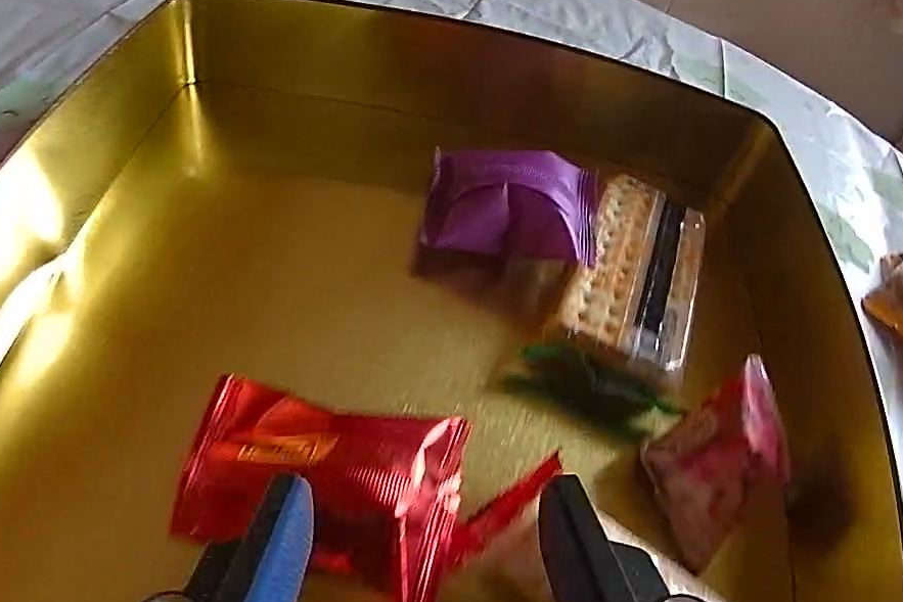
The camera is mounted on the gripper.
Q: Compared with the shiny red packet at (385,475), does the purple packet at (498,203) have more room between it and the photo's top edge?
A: no
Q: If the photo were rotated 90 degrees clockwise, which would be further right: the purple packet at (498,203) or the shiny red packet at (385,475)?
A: the purple packet
